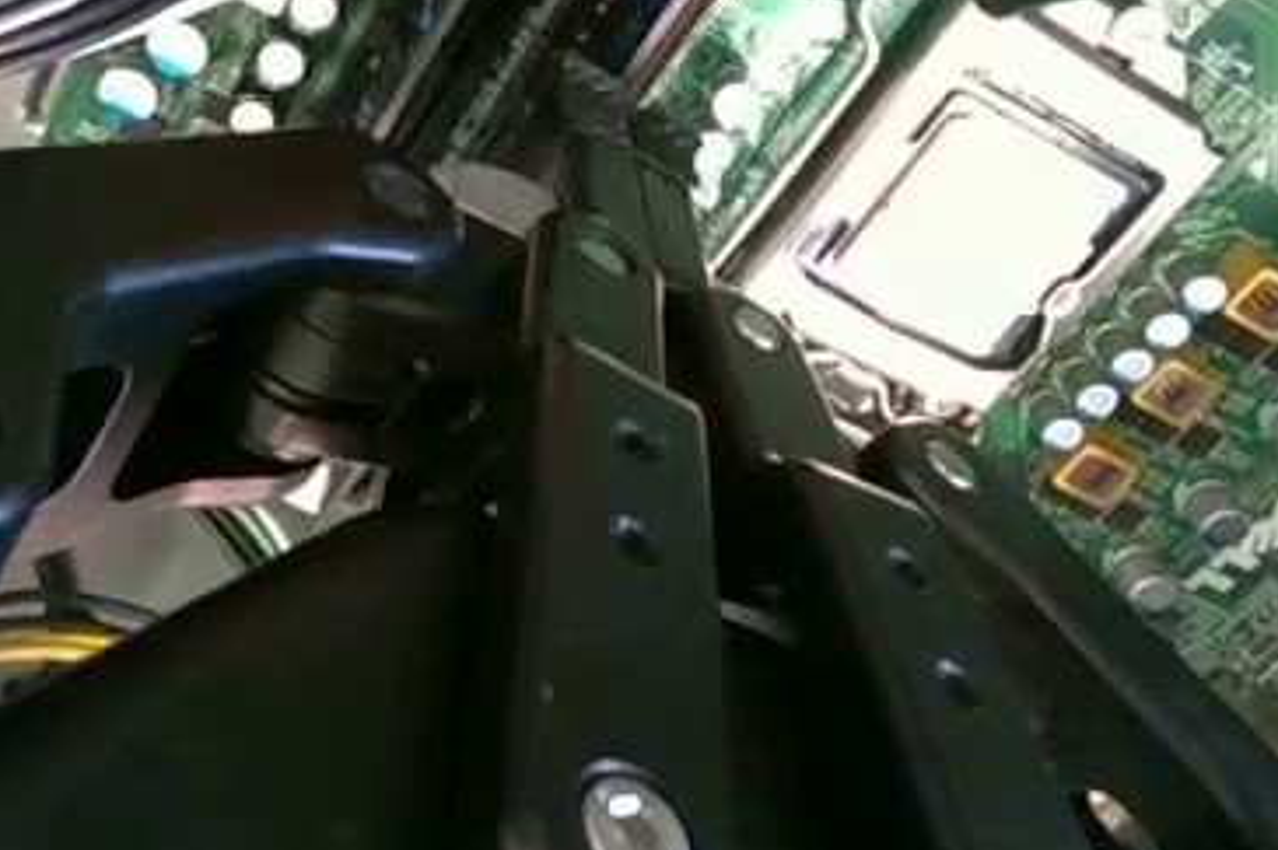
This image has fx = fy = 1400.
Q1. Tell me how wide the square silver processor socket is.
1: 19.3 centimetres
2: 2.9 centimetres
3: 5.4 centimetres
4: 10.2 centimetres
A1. 3

